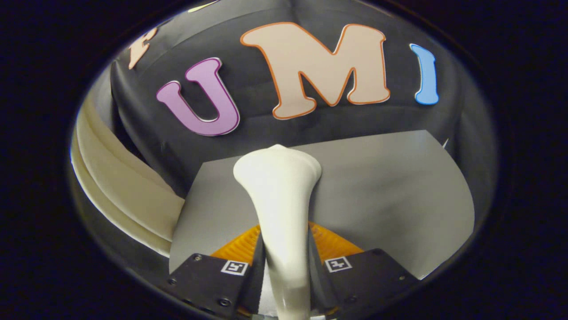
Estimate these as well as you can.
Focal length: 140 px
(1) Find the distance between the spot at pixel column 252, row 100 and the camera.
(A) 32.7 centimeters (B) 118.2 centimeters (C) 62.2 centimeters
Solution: A
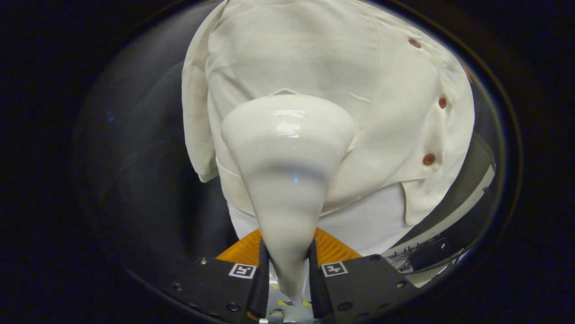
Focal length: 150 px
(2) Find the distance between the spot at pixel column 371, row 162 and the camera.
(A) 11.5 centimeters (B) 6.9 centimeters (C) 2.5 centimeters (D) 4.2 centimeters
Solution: A
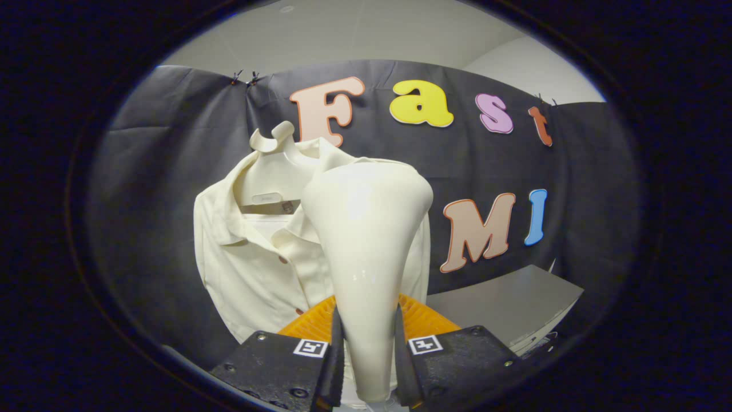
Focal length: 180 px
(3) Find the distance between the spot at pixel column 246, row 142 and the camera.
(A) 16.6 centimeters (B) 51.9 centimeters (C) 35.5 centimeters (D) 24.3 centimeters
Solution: B
